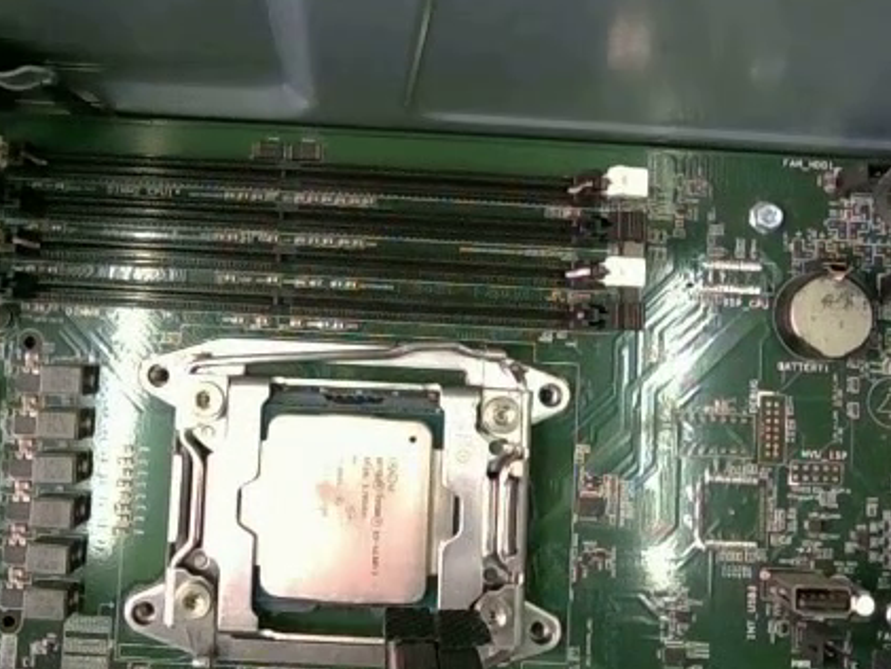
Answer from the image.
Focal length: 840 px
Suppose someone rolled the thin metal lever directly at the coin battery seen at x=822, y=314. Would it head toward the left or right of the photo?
Right
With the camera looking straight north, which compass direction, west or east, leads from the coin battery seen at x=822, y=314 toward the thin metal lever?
West
